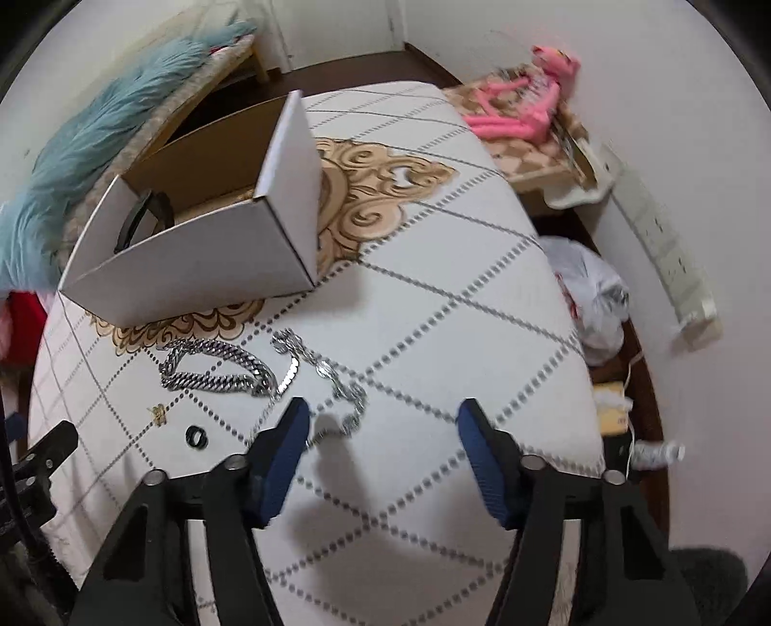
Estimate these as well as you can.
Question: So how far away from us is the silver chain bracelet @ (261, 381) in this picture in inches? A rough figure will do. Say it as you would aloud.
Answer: Six inches

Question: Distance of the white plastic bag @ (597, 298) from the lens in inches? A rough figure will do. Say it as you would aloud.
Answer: Seventeen inches

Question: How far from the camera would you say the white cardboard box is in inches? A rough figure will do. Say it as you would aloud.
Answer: Eight inches

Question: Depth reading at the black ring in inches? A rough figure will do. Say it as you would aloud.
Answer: Five inches

